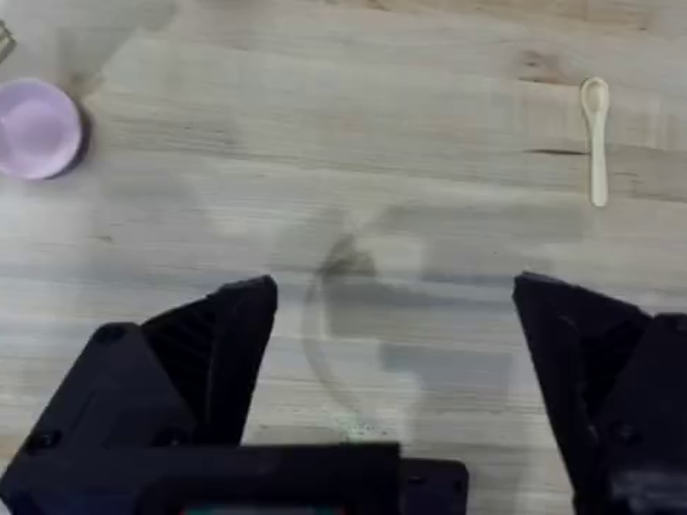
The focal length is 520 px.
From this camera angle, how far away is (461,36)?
17.09 inches

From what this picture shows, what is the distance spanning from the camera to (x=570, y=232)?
17.35 inches

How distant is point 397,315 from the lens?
447mm

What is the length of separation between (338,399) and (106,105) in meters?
0.309

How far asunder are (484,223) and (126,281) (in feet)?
0.993

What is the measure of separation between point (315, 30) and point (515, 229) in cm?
23.8

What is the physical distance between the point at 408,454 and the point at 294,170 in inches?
10.35

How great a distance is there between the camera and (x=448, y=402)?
1.477 ft

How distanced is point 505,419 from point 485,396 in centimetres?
2.8

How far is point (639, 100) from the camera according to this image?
0.434 meters

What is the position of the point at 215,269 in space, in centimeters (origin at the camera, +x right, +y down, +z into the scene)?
(-10.5, 1.0, 44.8)

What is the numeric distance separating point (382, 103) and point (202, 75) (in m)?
0.150

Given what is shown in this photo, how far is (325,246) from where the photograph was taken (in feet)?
1.460

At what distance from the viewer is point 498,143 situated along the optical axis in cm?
43.8

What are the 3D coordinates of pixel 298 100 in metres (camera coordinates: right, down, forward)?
(-0.037, -0.131, 0.439)

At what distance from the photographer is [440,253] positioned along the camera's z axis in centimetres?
44.4

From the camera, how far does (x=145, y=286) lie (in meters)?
0.449

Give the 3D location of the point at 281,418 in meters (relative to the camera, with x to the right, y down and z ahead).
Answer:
(-0.052, 0.137, 0.453)
